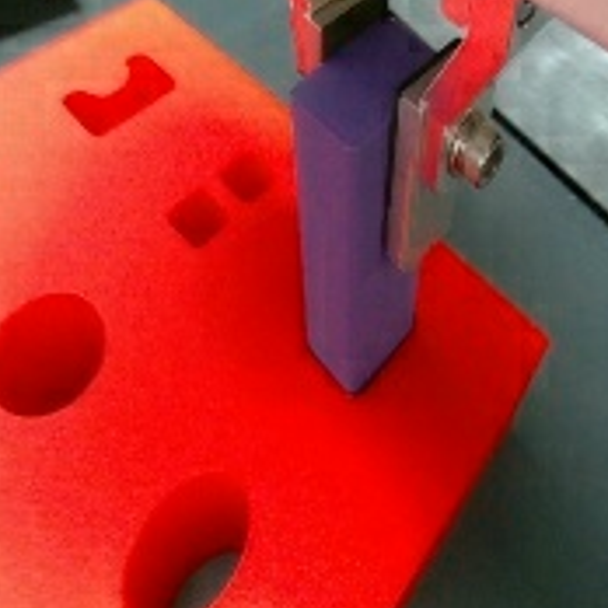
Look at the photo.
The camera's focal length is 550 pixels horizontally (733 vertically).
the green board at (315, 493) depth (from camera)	not found
